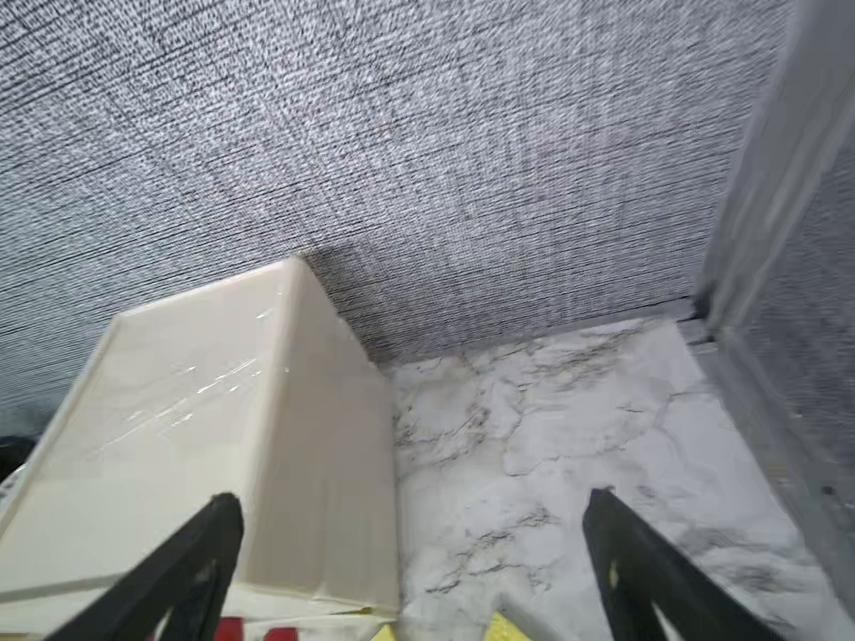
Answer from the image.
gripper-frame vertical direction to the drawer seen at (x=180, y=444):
down
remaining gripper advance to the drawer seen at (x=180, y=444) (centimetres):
9.4
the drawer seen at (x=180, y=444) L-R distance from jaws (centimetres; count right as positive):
-14.0
